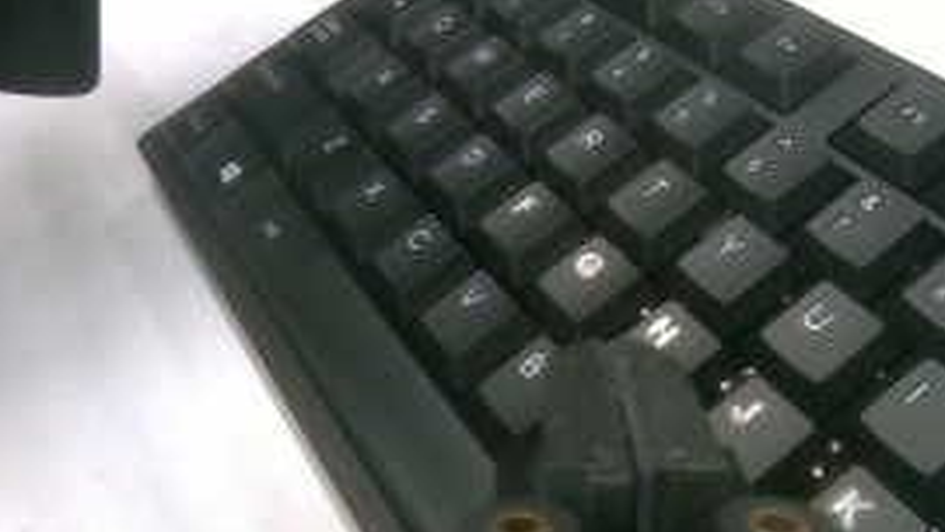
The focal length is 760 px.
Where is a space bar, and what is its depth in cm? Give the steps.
Position in the image: (428, 463)
Edge pixels: (341, 422), (417, 371)
Apparent size = sqrt((417 - 341)**2 + (422 - 371)**2) = 92 px
Real size ~ 1.5 cm
Depth = focal length * real size / apparent size = 760 * 1.5 / 92 = 12.4 cm
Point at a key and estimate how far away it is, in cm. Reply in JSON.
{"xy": [911, 134], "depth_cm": 12.6}
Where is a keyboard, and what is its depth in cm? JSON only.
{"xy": [568, 148], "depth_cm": 14.5}
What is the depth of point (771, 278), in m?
0.120
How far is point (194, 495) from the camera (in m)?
0.149
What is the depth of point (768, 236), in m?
0.124
